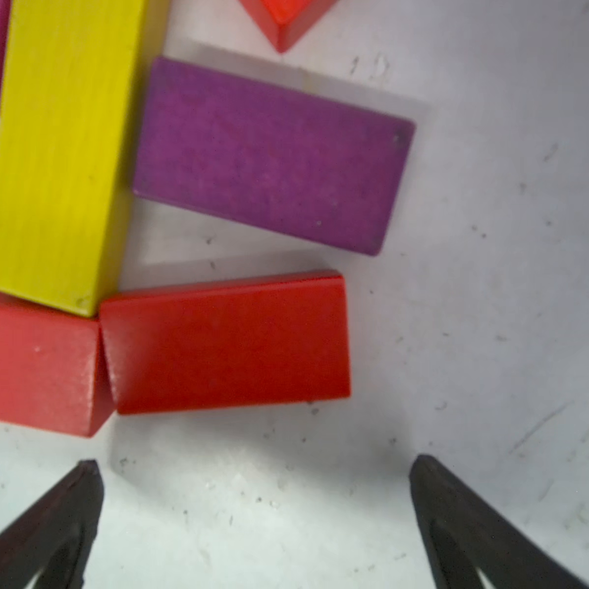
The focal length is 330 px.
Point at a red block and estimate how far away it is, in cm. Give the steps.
Position in the image: (241, 342)
Endpoints: (105, 357), (347, 333)
Span in the image = √((347 − 105)² + (357 − 333)²) = 243 px
Real span ≈ 6.3 cm
Depth = focal length × real span ÷ span in the image = 330 × 6.3 ÷ 243 = 8.6 cm
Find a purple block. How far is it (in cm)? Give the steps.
Position in the image: (274, 158)
Endpoints: (142, 124), (397, 189)
Span in the image = √((397 − 142)² + (189 − 124)²) = 263 px
Real span ≈ 6.1 cm
Depth = focal length × real span ÷ span in the image = 330 × 6.1 ÷ 263 = 7.7 cm
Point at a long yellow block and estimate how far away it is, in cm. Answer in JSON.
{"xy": [84, 47], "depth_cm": 7.4}
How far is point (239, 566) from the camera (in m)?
0.109
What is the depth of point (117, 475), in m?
0.105
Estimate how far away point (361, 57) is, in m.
0.084
